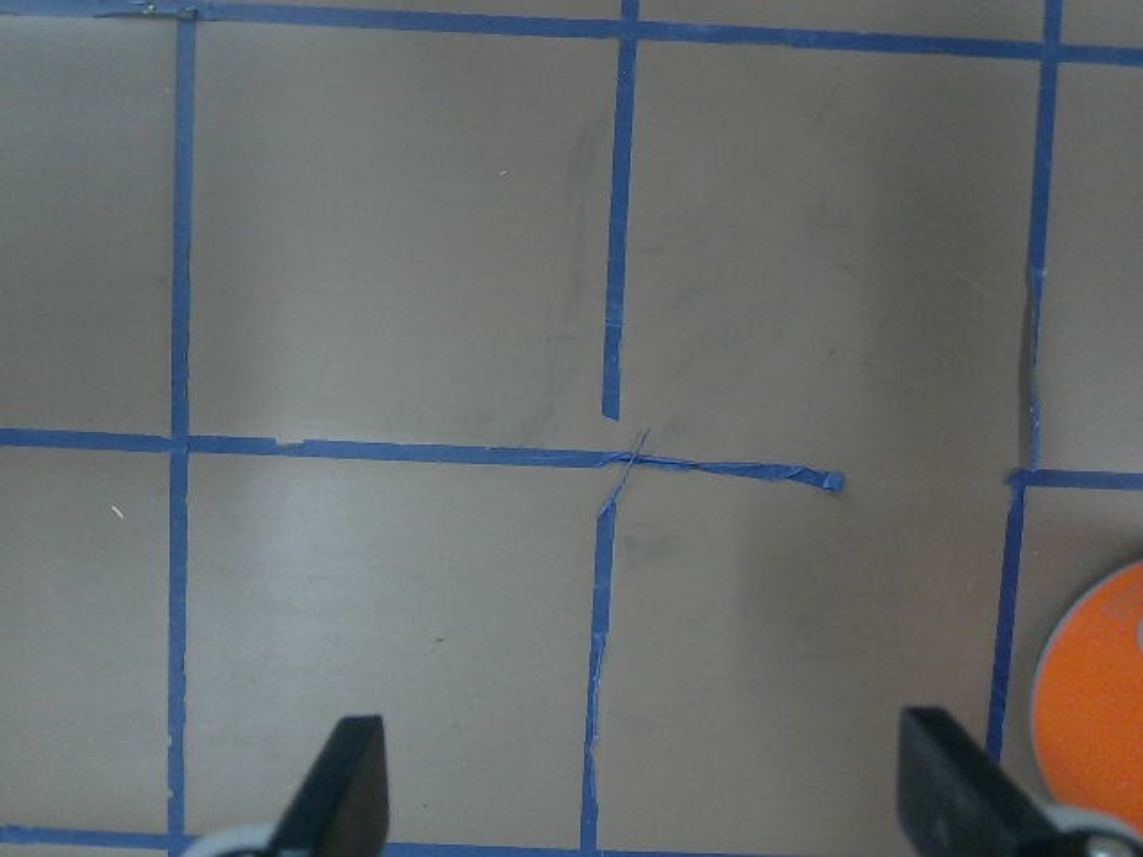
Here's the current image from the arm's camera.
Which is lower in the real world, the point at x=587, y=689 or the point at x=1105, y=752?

the point at x=587, y=689

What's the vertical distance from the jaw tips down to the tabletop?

315 mm

